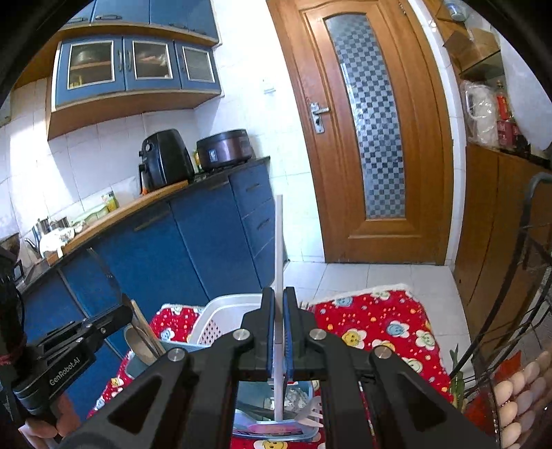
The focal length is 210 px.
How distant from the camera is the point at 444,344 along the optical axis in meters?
0.654

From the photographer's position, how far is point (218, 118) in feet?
4.209

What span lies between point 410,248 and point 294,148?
958 millimetres

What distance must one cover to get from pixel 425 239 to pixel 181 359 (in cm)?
140.3

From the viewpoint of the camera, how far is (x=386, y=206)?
1.124m

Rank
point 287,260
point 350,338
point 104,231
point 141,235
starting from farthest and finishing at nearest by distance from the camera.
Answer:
1. point 287,260
2. point 141,235
3. point 104,231
4. point 350,338

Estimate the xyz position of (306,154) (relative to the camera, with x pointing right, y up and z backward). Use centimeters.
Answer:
(17.8, 51.4, -119.0)

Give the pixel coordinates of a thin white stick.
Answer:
[280, 242]

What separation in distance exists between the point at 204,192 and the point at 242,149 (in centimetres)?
41.0

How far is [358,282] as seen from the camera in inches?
48.27

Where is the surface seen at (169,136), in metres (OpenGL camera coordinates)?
(-0.514, 0.497, -0.833)

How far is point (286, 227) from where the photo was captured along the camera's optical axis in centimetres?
149.6

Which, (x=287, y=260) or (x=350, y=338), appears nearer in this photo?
(x=350, y=338)

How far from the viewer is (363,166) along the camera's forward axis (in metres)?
1.071

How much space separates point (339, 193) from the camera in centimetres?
119.9

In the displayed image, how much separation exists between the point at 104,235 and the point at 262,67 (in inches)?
49.23

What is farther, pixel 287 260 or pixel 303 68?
pixel 287 260

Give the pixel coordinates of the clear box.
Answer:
(300, 397)

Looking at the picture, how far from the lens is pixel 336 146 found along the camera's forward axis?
1.071m
